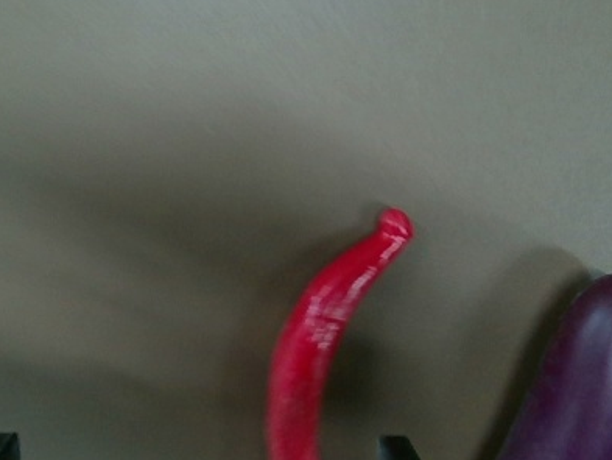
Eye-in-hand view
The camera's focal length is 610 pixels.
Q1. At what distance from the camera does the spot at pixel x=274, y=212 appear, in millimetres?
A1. 208 millimetres

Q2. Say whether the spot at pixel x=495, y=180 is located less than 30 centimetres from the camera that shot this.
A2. yes

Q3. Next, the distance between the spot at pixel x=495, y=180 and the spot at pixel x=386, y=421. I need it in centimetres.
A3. 10 centimetres

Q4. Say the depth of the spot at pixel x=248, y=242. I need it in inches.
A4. 8 inches

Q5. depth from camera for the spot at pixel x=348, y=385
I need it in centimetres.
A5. 23 centimetres

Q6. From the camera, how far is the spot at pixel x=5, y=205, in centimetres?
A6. 19 centimetres

